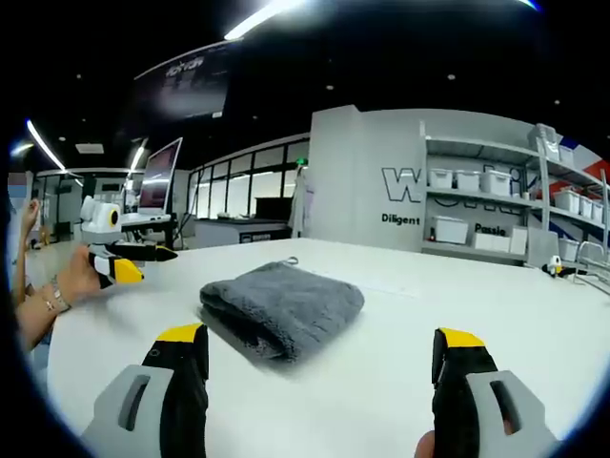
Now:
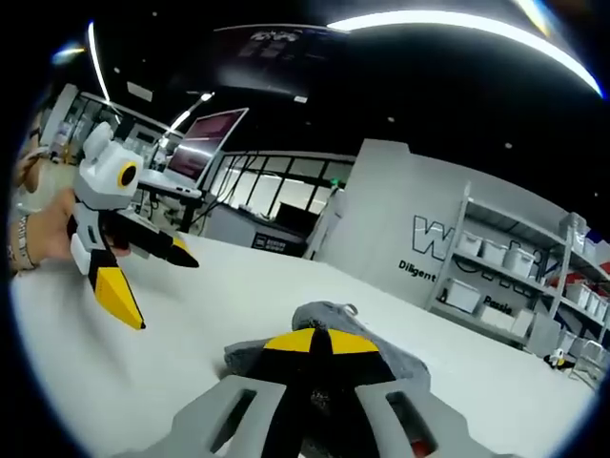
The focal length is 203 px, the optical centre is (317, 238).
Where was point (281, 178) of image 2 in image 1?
[249, 176]
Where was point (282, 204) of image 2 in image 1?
[258, 199]
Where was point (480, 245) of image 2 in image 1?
[452, 177]
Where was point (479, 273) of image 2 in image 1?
[461, 204]
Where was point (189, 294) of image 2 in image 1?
[178, 286]
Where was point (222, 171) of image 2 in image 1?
[192, 189]
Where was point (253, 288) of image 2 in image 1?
[226, 271]
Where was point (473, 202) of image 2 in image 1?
[431, 139]
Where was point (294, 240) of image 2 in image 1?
[276, 228]
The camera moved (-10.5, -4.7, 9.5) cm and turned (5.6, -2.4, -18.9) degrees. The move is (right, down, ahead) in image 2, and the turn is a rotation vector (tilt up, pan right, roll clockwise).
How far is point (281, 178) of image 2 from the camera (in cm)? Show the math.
In image 1: (249, 176)
Lens distortion: small
With the camera's turn undone = (249, 176) rotated by (-5.6, 2.4, 18.9) degrees = (280, 181)
Shift in y = 181 − 178 = 3 px, too small to triangulate
Depth by eye ≈ 475.6 cm
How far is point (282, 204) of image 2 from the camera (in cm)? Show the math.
In image 1: (258, 199)
Lens distortion: small
With the camera's turn undone = (258, 199) rotated by (-5.6, 2.4, 18.9) degrees = (280, 204)
Shift in x = 280 − 282 = -2 px, too small to triangulate
Depth by eye ≈ 426.6 cm
